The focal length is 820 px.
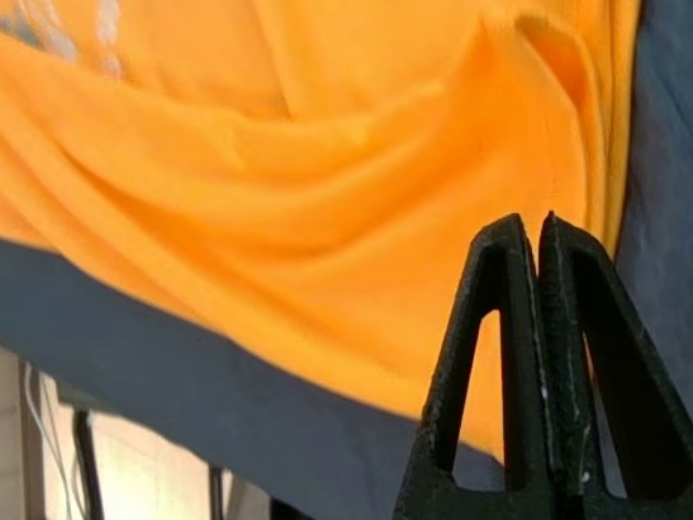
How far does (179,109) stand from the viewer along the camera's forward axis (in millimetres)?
316

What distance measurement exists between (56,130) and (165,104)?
7.8cm

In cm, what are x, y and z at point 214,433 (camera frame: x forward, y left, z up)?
(36.0, 5.4, -7.4)

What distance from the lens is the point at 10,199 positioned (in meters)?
0.394

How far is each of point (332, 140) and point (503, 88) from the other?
0.219ft

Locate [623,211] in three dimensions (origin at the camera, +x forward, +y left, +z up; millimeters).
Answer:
(197, -70, 12)

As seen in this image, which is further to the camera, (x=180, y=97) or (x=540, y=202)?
(x=180, y=97)

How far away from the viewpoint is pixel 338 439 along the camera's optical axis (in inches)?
11.96

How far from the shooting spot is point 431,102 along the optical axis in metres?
0.217

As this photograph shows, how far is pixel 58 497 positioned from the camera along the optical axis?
1.609 metres

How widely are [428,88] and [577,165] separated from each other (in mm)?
48

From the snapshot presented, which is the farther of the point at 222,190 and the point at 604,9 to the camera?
the point at 222,190

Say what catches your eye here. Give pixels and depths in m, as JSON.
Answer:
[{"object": "shirt", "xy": [217, 102], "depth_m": 0.305}]

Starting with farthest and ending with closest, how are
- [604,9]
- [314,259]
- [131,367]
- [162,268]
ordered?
[131,367] > [162,268] > [314,259] > [604,9]

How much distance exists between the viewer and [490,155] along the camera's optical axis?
0.217 m

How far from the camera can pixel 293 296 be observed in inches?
11.10

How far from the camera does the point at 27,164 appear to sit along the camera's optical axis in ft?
1.232

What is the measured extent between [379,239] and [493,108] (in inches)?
2.36
